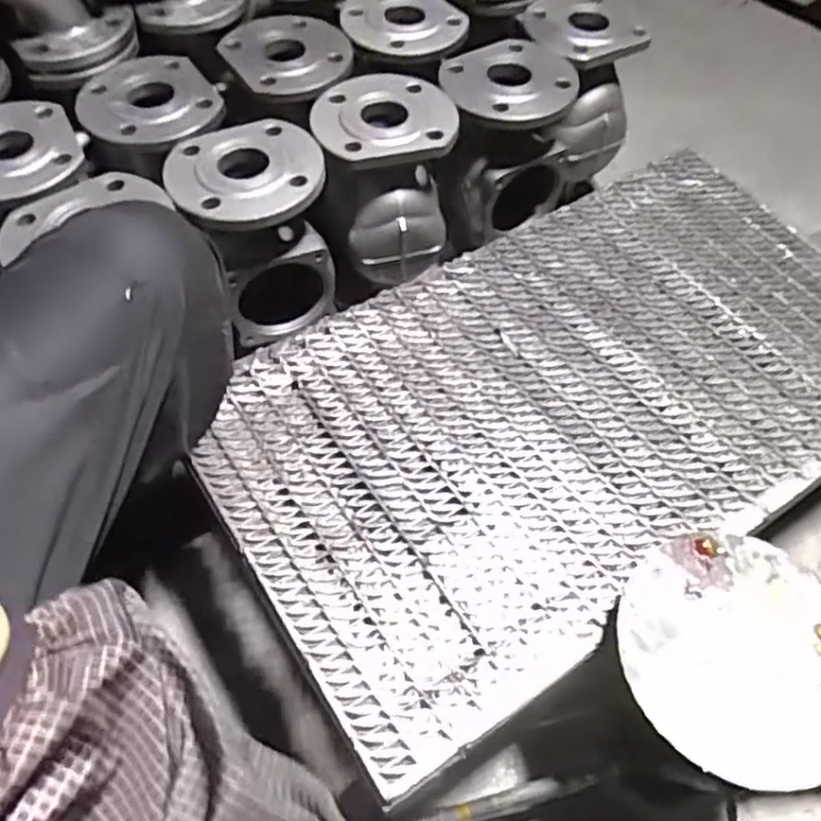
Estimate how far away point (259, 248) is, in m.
0.70
